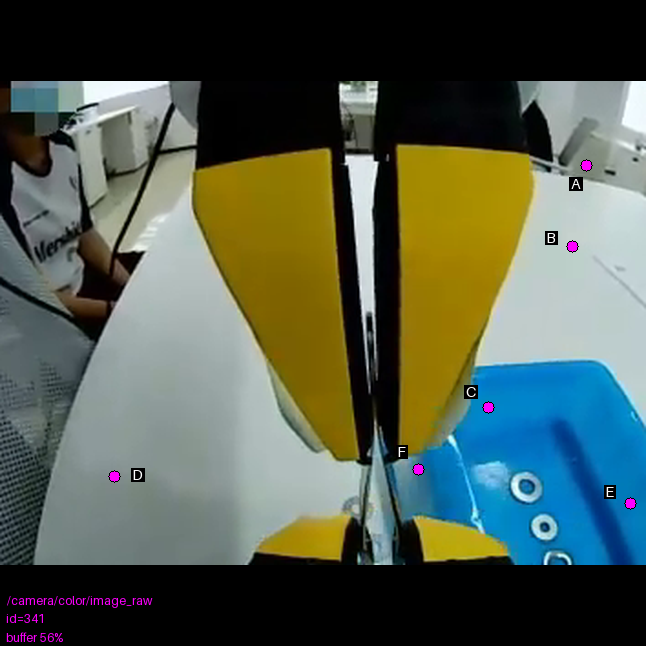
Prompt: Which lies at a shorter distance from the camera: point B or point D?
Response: point D

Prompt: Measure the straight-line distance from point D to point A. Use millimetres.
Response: 4102mm

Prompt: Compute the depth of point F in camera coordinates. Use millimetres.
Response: 198mm

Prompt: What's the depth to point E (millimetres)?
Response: 144mm

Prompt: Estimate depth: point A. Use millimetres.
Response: 2883mm

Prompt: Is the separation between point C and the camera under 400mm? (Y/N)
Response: Y

